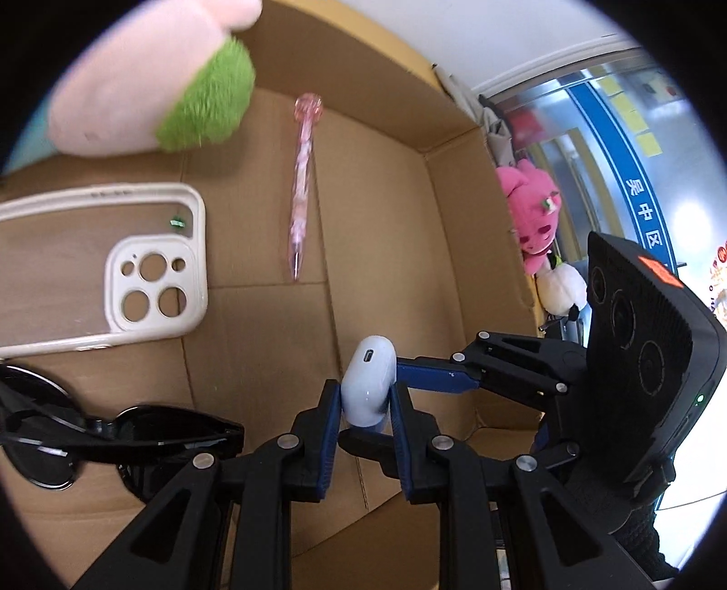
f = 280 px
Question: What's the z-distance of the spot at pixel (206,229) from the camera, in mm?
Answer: 127 millimeters.

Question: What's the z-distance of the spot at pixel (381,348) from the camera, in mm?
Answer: 140 millimeters.

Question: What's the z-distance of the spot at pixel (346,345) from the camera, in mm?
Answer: 179 millimeters.

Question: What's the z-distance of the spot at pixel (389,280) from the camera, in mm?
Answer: 216 millimeters.

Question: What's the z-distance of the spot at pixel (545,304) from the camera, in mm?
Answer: 577 millimeters.

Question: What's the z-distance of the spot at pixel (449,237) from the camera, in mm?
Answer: 295 millimeters.

